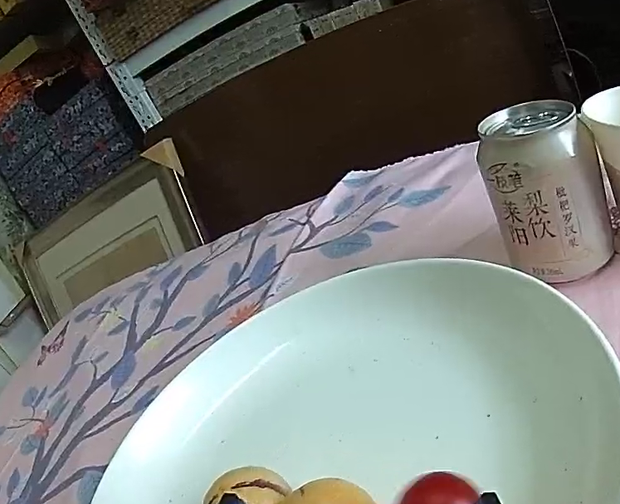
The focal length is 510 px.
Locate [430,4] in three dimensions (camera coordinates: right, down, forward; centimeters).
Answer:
(21.4, -49.6, 90.1)

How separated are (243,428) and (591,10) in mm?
886

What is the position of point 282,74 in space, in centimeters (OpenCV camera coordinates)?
(-6.3, -38.2, 104.6)

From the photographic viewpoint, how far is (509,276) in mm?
225

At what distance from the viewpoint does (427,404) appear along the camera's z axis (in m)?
0.222

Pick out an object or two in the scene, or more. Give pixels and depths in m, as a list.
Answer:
- can [546,196]: 0.231 m

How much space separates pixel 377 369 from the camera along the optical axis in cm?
25.9

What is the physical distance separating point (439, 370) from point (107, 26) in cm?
116.3

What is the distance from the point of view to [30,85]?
1.334 m

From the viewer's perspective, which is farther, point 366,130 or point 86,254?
point 86,254

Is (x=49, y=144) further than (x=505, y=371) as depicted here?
Yes

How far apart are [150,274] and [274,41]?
0.690 metres

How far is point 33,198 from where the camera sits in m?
1.449

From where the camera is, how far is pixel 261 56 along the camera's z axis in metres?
1.091

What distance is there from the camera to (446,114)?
3.236 feet

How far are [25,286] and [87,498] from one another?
1.382 m

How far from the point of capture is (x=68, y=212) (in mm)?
1294

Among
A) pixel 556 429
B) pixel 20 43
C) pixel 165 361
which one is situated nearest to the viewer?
pixel 556 429
